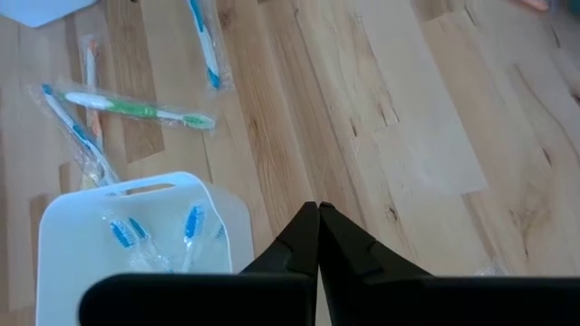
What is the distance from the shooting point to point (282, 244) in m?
0.071

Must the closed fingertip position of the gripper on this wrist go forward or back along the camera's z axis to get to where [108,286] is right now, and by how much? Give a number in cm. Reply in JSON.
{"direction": "back", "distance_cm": 7.4}

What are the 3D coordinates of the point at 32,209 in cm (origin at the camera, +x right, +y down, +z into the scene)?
(-28.5, 4.9, 32.2)

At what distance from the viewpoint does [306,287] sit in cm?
3.5

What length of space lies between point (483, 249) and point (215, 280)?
24.0 cm

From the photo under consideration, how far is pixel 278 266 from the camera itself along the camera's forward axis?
0.061m

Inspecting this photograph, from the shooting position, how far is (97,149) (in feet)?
0.999

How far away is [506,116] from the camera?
226 millimetres

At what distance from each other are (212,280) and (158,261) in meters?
0.265

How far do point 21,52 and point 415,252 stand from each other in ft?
1.645

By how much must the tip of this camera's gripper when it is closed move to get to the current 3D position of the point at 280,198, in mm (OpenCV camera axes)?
(-19, 11, 149)

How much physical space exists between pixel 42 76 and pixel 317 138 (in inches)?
13.64

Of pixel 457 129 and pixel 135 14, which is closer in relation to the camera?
pixel 457 129

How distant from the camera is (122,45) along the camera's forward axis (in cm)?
33.0

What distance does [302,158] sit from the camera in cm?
26.0

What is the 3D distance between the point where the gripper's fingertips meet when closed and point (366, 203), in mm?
142

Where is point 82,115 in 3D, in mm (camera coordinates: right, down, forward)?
(-232, -55, 325)

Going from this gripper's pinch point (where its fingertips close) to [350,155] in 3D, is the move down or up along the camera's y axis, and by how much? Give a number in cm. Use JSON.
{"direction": "up", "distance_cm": 2.7}

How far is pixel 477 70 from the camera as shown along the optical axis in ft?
0.778

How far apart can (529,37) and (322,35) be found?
167 mm

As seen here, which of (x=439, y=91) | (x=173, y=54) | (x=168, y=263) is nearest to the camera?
(x=439, y=91)

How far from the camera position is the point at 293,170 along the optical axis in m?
0.260

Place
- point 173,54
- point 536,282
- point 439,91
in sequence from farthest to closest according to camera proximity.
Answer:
point 173,54 → point 439,91 → point 536,282

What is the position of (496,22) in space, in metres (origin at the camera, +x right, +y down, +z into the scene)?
(0.169, -0.117, 0.239)

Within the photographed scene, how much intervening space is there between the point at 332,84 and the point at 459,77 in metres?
0.105

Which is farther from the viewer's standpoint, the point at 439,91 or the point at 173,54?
the point at 173,54

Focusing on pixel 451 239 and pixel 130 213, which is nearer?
pixel 451 239
